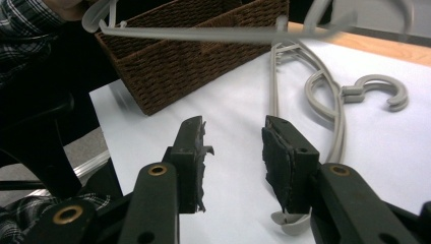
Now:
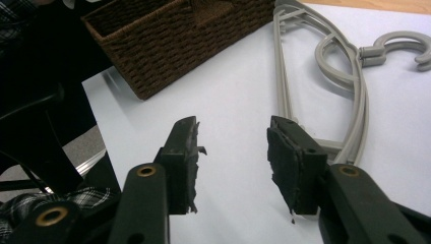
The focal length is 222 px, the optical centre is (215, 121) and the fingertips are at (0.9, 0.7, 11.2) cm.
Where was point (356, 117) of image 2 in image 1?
[334, 147]
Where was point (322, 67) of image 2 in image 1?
[310, 100]
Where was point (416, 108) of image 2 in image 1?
[385, 143]
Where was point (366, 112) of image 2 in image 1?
[343, 143]
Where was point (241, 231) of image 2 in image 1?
[231, 241]
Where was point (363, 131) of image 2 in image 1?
[339, 160]
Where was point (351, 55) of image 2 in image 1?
[335, 92]
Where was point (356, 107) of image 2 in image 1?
[335, 138]
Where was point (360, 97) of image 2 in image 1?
[339, 130]
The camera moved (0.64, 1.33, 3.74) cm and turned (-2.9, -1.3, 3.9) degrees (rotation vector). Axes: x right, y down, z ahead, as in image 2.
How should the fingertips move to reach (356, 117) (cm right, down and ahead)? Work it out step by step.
Same point in image 1: (334, 147)
Lens distortion: small
Corrected for the turn = (334, 147) rotated by (2.9, 1.3, -3.9) degrees = (341, 128)
Disparity in x = 341 - 356 = -15 px
Pixels from centre = 341 - 215 = 126 px
Depth = (focal length * move right - pixels from centre * move ahead) / disparity = (222 * 0.64 - 126 * 3.74) / (-15) = (142.08 - 471.24) / (-15) = -329.16 / (-15) = 21.9 cm
Right of the camera: about 14.1 cm
Down from the camera: about -0.4 cm
Offset = (right, down, depth) - fingertips = (14.1, -0.4, 21.9) - (0.9, 0.7, 11.2) = (13.2, -1.1, 10.7) cm
Between the fingers? no
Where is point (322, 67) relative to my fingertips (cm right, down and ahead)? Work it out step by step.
Same point in image 1: (310, 100)
Lens distortion: small
Corrected for the turn = (310, 100) rotated by (2.9, 1.3, -3.9) degrees = (315, 82)
Disparity in y = 82 - 67 = 15 px
Pixels from centre = 82 - 121 = -39 px
Depth = (focal length * move down - pixels from centre * move ahead) / disparity = (222 * 1.33 - (-39) * 3.74) / 15 = (295.26 - (-145.86)) / 15 = 441.12 / 15 = 29.4 cm
Right of the camera: about 14.4 cm
Down from the camera: about -7.2 cm
Offset = (right, down, depth) - fingertips = (14.4, -7.2, 29.4) - (0.9, 0.7, 11.2) = (13.5, -7.9, 18.2) cm
Between the fingers? no
